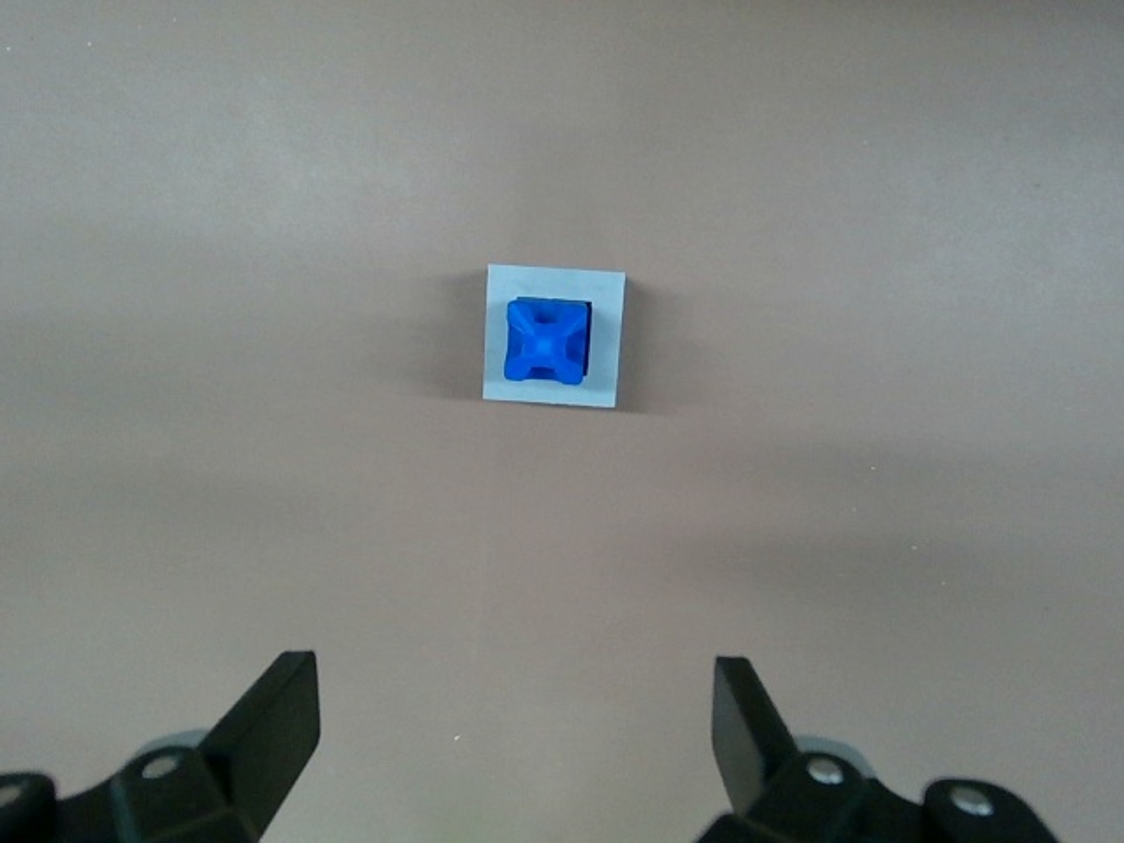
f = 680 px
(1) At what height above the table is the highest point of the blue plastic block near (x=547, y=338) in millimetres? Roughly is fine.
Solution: 131
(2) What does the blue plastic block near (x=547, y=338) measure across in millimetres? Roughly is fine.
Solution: 48
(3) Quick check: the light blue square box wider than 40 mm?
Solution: yes
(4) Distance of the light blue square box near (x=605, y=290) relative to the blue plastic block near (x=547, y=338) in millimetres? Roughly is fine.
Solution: 67
